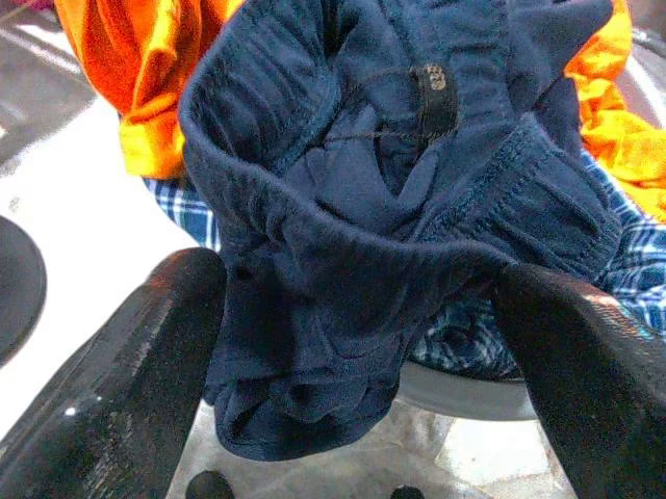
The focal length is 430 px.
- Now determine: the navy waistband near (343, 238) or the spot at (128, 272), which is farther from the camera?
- the spot at (128, 272)
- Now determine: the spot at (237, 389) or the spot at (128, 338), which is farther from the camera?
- the spot at (237, 389)
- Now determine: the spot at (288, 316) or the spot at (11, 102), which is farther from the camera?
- the spot at (11, 102)
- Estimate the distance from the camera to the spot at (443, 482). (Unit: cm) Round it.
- roughly 73 centimetres
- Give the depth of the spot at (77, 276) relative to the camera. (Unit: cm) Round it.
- roughly 71 centimetres
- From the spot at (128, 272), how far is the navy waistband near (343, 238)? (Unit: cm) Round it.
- roughly 75 centimetres
